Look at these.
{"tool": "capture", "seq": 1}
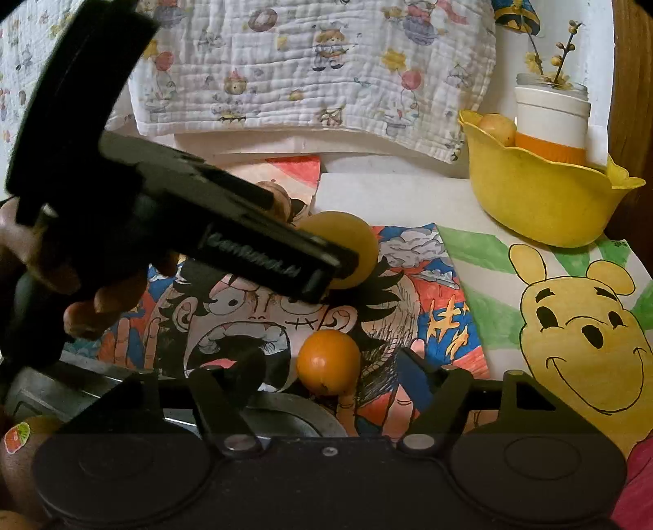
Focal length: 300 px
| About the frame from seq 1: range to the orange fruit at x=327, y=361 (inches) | 5.7 |
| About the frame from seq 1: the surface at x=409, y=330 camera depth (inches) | 7.2 |
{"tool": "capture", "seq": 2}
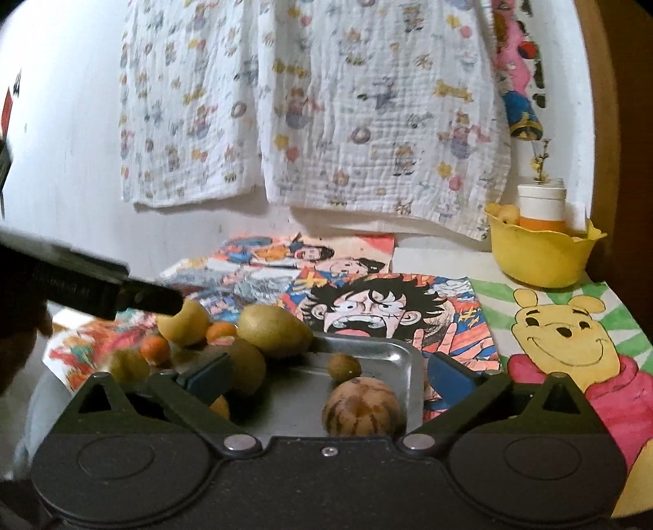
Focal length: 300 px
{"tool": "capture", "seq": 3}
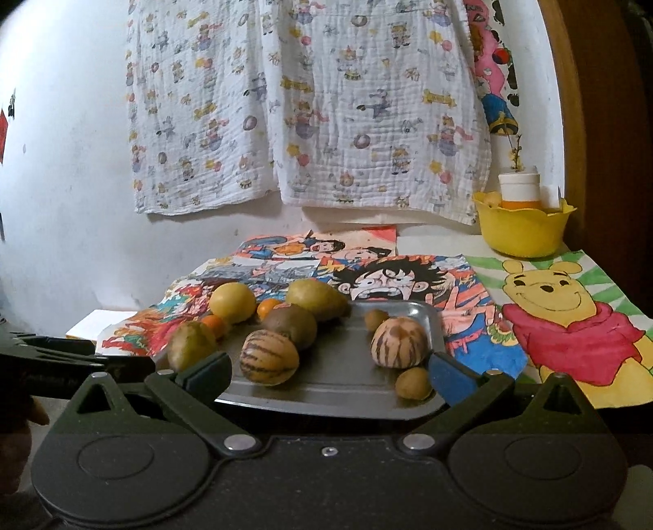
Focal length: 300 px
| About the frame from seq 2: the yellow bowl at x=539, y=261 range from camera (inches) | 14.1 |
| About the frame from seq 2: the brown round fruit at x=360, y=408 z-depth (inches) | 7.0 |
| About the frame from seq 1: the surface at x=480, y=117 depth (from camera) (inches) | 11.6 |
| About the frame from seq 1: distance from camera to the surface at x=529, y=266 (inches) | 9.2 |
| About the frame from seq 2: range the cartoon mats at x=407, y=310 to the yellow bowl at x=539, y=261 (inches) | 8.2 |
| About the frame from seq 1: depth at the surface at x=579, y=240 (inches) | 8.8 |
